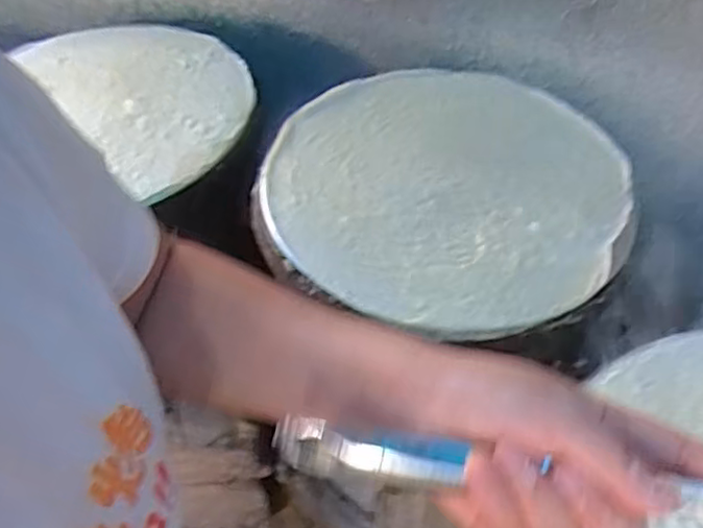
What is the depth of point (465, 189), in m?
0.721
